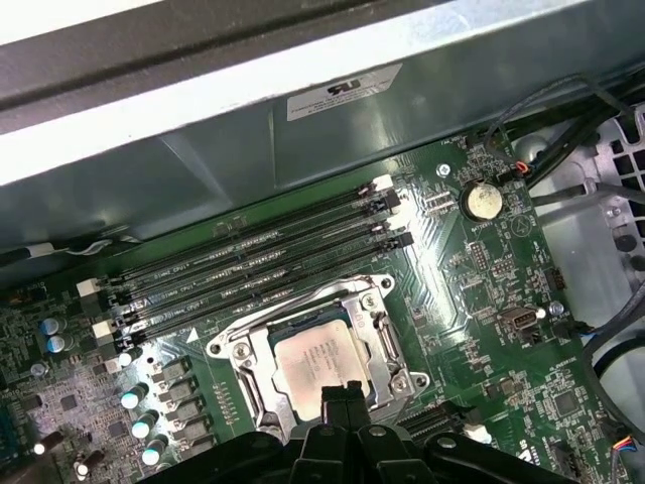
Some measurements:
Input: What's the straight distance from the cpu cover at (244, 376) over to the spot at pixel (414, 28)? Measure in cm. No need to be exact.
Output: Approx. 18 cm
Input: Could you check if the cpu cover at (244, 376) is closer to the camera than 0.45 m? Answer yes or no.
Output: Yes
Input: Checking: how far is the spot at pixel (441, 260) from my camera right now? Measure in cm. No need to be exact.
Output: Approx. 22 cm
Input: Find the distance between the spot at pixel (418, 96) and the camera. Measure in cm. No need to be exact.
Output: Approx. 13 cm
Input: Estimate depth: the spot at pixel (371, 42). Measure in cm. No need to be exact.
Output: Approx. 6 cm
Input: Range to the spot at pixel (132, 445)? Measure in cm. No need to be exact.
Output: Approx. 20 cm
